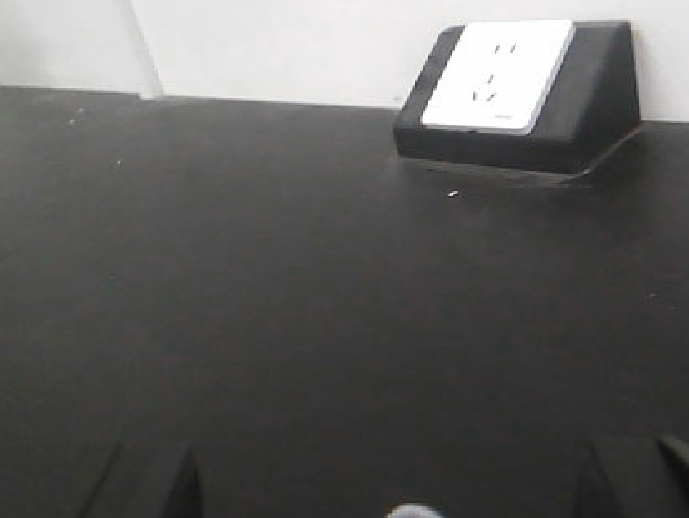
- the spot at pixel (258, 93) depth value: 82.4 centimeters
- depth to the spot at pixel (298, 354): 40.8 centimeters
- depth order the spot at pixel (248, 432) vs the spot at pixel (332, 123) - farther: the spot at pixel (332, 123)
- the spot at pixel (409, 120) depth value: 58.1 centimeters
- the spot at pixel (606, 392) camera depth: 32.5 centimeters
